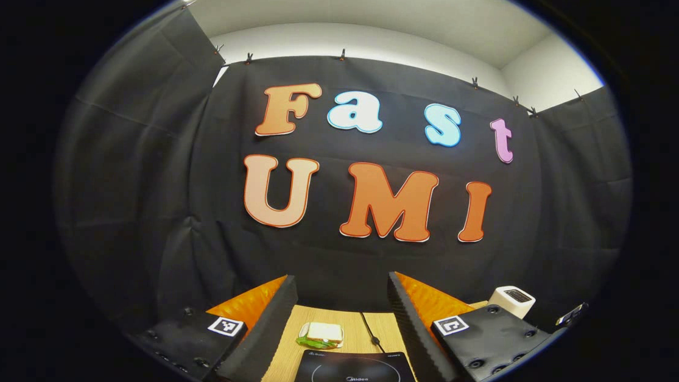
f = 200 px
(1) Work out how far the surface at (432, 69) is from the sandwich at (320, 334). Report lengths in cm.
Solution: I get 166.1 cm.
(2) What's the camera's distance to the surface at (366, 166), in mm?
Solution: 693 mm.
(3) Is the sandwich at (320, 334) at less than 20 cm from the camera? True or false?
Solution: False.
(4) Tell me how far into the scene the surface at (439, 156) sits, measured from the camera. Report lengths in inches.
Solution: 27.6 in from the camera.
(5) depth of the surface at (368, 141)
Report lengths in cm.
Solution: I'd estimate 71.7 cm.
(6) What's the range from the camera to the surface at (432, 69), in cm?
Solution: Somewhere near 96.3 cm.
